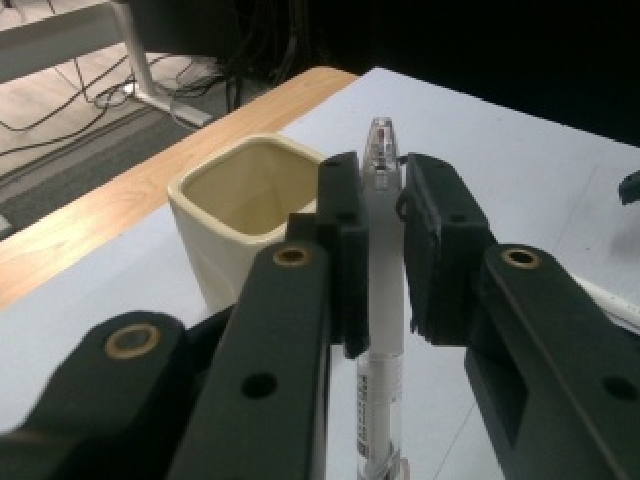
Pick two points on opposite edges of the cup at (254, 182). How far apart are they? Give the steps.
Physical span ≈ 9.0 cm
Endpoints: (190, 258), (290, 141)
Span in the image = √((290 - 190)² + (258 - 141)²) = 154 px
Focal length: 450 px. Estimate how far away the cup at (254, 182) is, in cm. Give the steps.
Depth = focal length × physical span / span in the image = 450 × 9.0 / 154 = 26.3 cm
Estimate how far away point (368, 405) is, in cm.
10.1
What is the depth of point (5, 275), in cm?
35.8
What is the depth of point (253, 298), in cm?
6.9
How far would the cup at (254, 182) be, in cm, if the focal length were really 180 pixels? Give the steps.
Depth = focal length × physical span / span in the image = 180 × 9.0 / 154 = 10.5 cm
